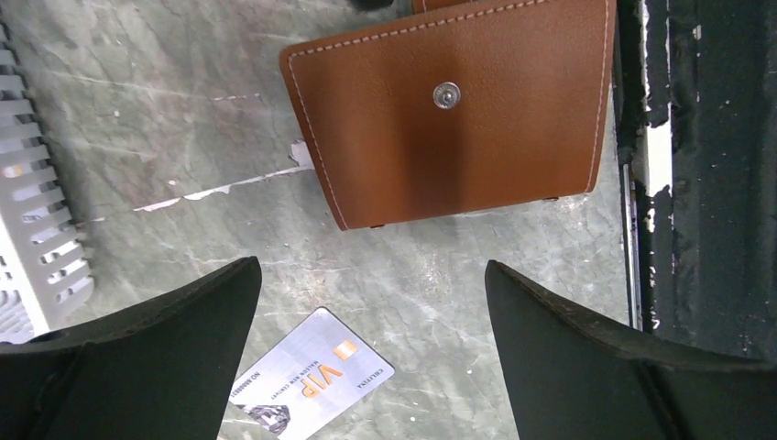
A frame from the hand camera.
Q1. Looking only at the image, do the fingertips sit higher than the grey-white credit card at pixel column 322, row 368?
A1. Yep.

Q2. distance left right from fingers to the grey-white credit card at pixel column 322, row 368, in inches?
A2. Maybe 1.1 inches left.

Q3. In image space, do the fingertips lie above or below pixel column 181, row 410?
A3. In the image, the fingertips are above pixel column 181, row 410.

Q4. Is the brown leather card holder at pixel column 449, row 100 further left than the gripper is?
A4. Nope

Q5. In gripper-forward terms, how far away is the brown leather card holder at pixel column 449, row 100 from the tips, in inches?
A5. 1.4 inches.

